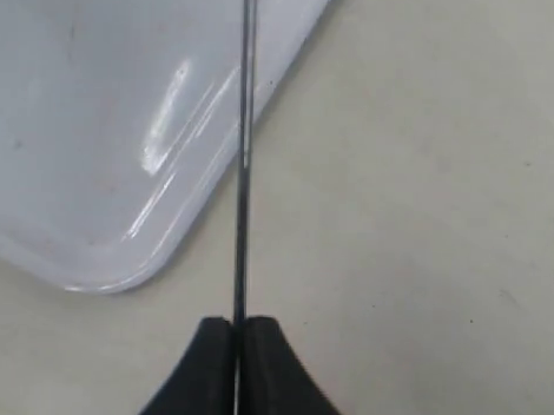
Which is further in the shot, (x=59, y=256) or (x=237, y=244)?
(x=237, y=244)

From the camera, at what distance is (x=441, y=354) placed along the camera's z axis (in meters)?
0.282

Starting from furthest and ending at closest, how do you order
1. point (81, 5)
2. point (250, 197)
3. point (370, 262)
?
point (370, 262) > point (250, 197) > point (81, 5)

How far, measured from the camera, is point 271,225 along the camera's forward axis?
247mm

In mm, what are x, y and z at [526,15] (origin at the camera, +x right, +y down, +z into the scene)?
(112, -86, 271)

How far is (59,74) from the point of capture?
210 mm

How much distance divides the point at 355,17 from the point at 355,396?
0.168 meters

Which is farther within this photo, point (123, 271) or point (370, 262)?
point (370, 262)

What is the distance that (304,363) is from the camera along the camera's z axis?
0.855 ft

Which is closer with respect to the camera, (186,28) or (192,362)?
(192,362)

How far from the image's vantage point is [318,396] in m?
0.088

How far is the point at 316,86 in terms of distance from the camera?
0.245 m

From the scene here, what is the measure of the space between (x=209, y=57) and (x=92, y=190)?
6.9 cm

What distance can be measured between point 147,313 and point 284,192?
0.076 metres

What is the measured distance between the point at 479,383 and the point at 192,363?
0.234 meters

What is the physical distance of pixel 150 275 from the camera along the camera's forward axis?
8.80 inches

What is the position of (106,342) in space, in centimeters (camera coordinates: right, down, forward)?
(-6.8, 5.4, 23.0)

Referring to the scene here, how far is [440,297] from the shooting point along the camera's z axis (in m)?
0.278

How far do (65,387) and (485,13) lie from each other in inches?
9.38

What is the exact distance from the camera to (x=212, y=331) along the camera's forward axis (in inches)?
4.22

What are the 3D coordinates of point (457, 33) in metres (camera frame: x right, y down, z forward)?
(0.079, -0.076, 0.262)

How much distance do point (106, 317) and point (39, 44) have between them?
10.7 cm

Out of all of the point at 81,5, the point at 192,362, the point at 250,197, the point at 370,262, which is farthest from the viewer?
the point at 370,262
